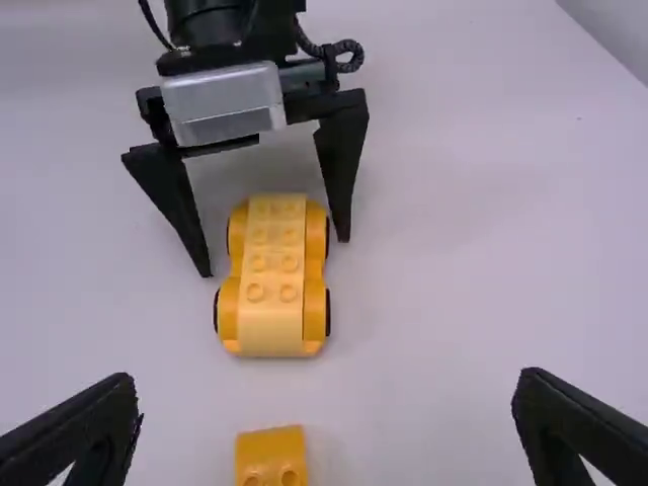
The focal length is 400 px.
When you look at this picture and think about how far things are from the camera, which would you say is nearer, the yellow block at (270, 457) or the spot at pixel (195, 53)?
The spot at pixel (195, 53) is closer to the camera.

Can you measure the yellow block at (270, 457) to the spot at pixel (482, 46)? Use millimetres.
386 millimetres or so.

The spot at pixel (399, 398) or the spot at pixel (442, 64), farther from camera?
The spot at pixel (442, 64) is more distant.

From the camera, how far is the spot at pixel (44, 167)? Use millimetres.
Maybe 278 millimetres.

Distance between the spot at pixel (195, 53) and the spot at pixel (442, 64) please
Use millimetres.
My estimate is 274 millimetres.

